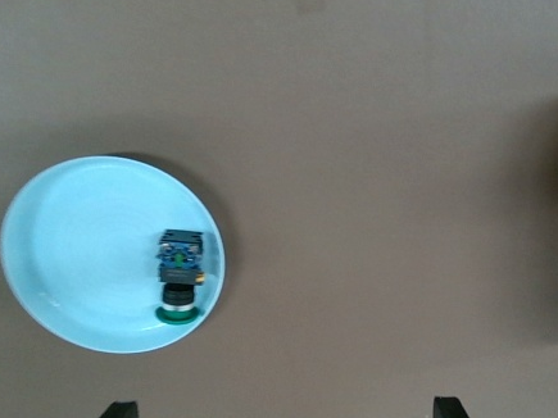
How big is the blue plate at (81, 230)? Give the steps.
Physical span ≈ 18.6 cm
Opposite edges: (0, 254), (223, 254)
Span in pixels = 223 - 0 = 223 px
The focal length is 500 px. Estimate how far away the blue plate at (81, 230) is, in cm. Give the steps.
Distance = focal length * physical span / span in pixels = 500 * 18.6 / 223 = 41.7 cm
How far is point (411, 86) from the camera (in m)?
0.416
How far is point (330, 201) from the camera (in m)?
0.444
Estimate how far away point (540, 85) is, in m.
0.424
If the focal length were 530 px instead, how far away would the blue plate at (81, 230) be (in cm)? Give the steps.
Distance = focal length * physical span / span in pixels = 530 * 18.6 / 223 = 44.2 cm
